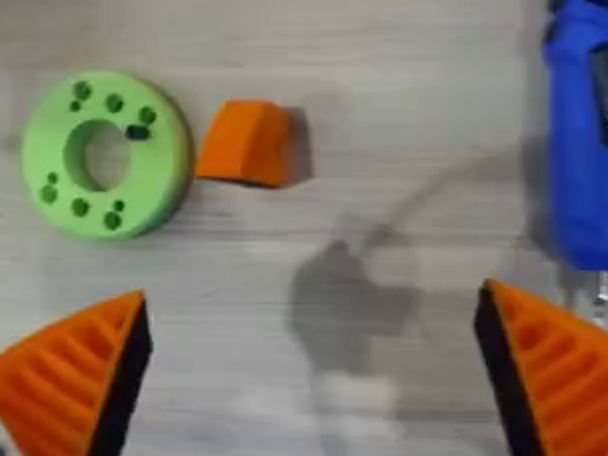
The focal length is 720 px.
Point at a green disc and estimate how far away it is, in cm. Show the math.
Location: (101, 99)
Endpoints: (106, 72), (106, 237)
Size in the image = 237 − 72 = 165 px
Actual size ≈ 8.5 cm
Distance from the camera = focal length × actual size ÷ size in the image = 720 × 8.5 ÷ 165 = 37.1 cm
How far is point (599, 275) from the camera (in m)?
0.345
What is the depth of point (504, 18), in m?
0.348
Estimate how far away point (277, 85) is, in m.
0.372
